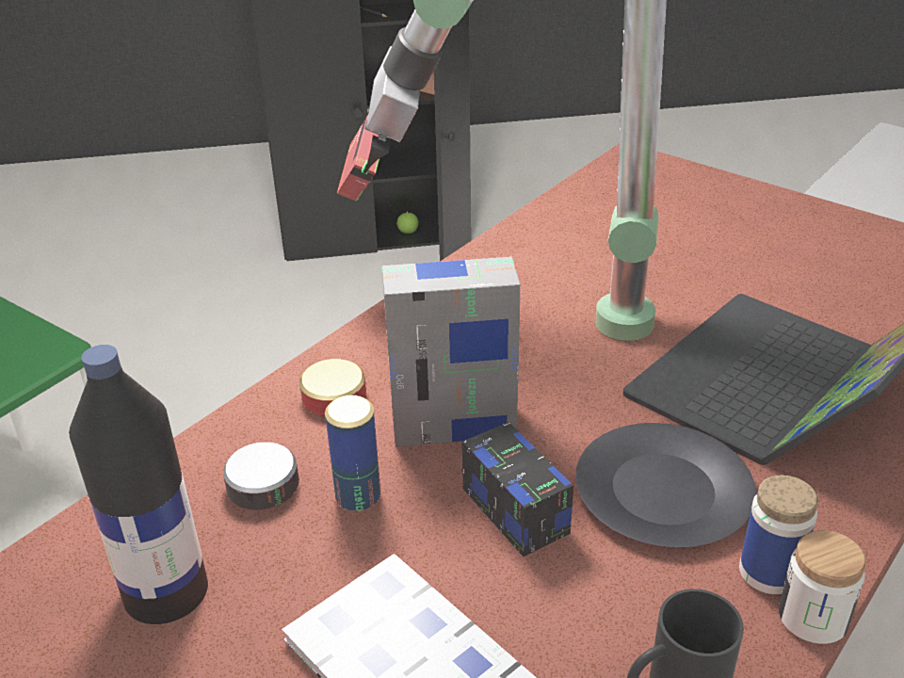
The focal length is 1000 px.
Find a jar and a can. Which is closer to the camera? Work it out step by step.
Jar: at (776, 530), depth ≈ 97.9 cm
Can: at (353, 452), depth ≈ 108.6 cm
Compare the depths: 97.9 < 108.6
Closer to the camera: jar
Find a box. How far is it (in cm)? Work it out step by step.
Location: (452, 347)
Edges: (388, 356), (518, 347)
Size in the image = √((518 - 388)² + (356 - 347)²) = 130 px
Physical size ≈ 15.2 cm
Depth = focal length · physical size / size in the image = 1000 · 15.2 / 130 = 116.9 cm
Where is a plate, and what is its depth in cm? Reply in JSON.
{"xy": [665, 484], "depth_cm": 116.4}
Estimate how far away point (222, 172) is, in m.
3.690
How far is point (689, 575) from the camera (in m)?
1.058
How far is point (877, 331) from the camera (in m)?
1.408
